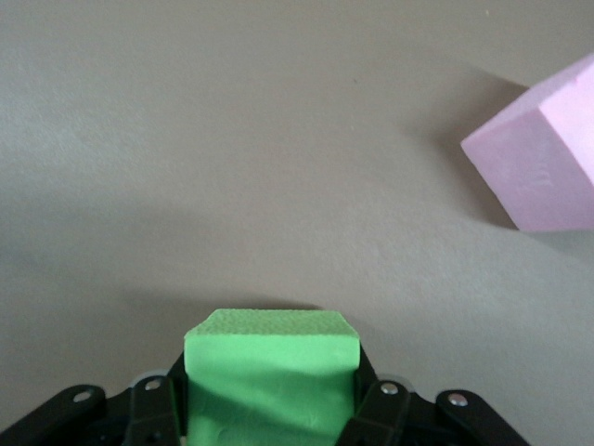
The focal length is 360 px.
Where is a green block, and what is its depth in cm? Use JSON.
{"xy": [269, 372], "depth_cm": 11.8}
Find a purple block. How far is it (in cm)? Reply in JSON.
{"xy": [533, 152], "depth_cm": 16.8}
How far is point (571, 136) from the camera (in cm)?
15.3
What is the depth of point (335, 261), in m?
0.19
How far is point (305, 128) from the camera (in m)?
0.20
